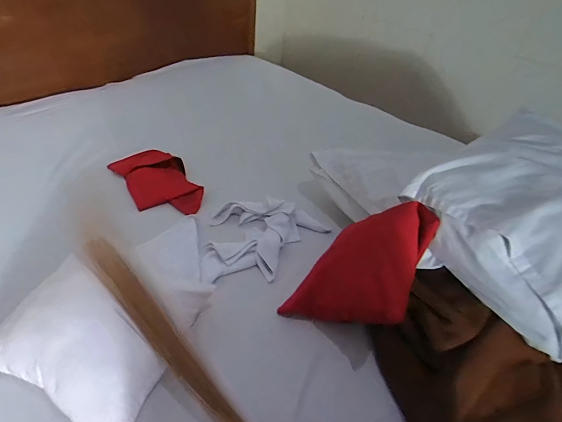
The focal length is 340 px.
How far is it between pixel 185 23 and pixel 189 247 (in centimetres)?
145.7

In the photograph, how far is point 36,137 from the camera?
3.868 ft

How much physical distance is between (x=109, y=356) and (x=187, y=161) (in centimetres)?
90.1

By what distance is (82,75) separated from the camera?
1.34 metres

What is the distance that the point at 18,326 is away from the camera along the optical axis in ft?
1.73

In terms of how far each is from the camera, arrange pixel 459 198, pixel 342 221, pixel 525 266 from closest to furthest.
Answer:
pixel 525 266 < pixel 459 198 < pixel 342 221

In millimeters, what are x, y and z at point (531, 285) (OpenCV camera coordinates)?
(395, 118, 543)

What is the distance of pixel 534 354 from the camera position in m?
0.60

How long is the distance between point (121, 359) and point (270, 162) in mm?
783

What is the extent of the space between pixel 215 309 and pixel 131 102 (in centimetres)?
101.8

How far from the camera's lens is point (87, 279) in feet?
1.89

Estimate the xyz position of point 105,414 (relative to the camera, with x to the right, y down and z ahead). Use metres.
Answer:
(-0.250, 0.289, 0.490)

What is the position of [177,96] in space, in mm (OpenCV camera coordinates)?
(-401, -444, 1336)

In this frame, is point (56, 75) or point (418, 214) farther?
point (56, 75)

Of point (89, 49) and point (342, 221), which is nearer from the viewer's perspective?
point (342, 221)

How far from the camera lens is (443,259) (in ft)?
2.06

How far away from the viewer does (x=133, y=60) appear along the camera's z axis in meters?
1.39

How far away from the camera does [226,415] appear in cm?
48.8

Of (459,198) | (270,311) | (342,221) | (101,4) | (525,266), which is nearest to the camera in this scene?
(525,266)

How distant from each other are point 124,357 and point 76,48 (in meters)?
1.24

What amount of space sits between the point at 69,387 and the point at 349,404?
0.43 meters

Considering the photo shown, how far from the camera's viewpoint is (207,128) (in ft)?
4.19
